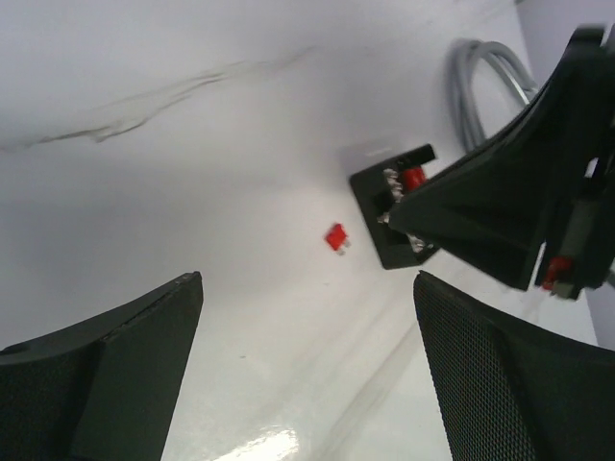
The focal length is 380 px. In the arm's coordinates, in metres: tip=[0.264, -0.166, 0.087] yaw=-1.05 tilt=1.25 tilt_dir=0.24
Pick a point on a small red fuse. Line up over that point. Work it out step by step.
Small red fuse: at (336, 237)
Going straight down, the gripper lands at: (203, 294)
Error right in the image ≈ 0.100 m
Error up in the image ≈ 0.048 m
Image right, in the arm's axes = (cos(yaw), sin(yaw)) = (cos(-1.05), sin(-1.05)) = (0.498, -0.867)
Image up, in the arm's axes = (-sin(yaw), cos(yaw)) = (0.867, 0.498)
Move = error right · image right + error up · image up = 0.100 · (0.498, -0.867) + 0.048 · (0.867, 0.498) = (0.091, -0.063) m
Goal = tip + move = (0.264, -0.166) + (0.091, -0.063) = (0.355, -0.229) m
Distance to move = √(0.091² + (-0.063)²) = 0.111 m
Lined up before the move (within 0.02 m)? 0.111 ≥ 0.02, so no
